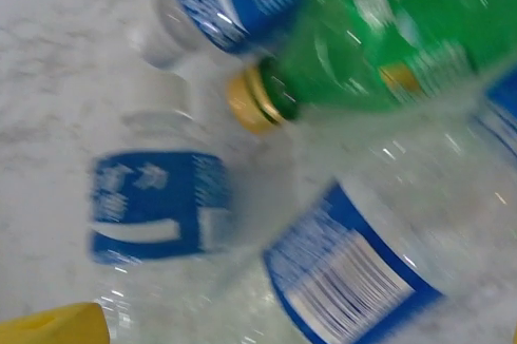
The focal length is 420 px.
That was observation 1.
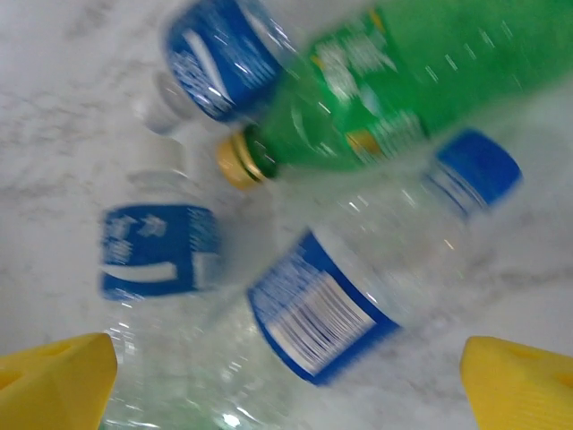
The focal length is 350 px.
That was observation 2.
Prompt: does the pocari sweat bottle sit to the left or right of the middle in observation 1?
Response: Left

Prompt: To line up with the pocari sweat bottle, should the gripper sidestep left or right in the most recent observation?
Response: Left

